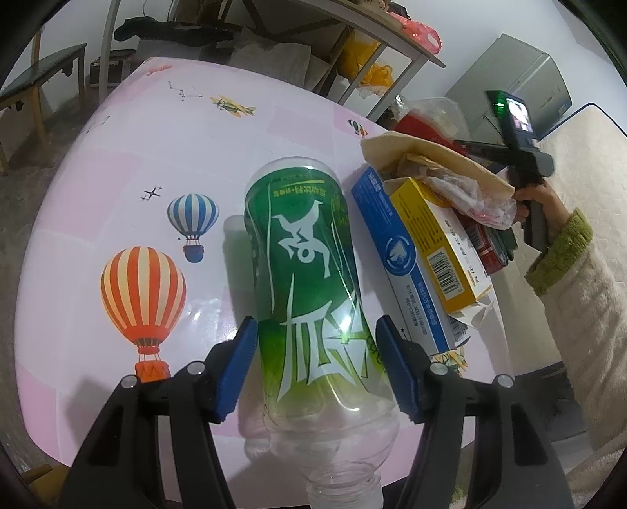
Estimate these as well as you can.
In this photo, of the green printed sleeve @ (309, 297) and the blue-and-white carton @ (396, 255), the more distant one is the blue-and-white carton.
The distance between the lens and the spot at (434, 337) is 18 cm.
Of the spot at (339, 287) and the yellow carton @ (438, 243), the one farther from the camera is the yellow carton @ (438, 243).
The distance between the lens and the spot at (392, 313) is 21 cm.
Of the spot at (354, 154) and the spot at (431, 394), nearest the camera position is the spot at (431, 394).
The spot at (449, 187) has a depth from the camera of 18 cm.
